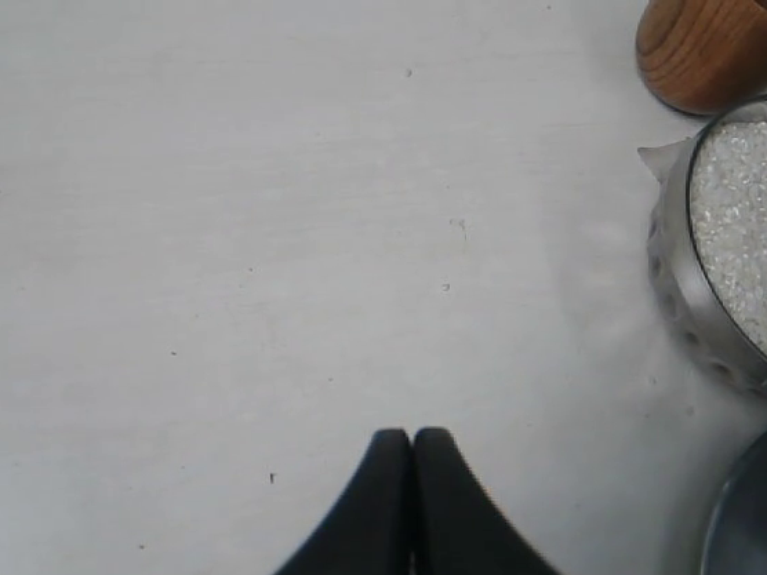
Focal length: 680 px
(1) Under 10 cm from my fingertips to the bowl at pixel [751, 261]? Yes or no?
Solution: no
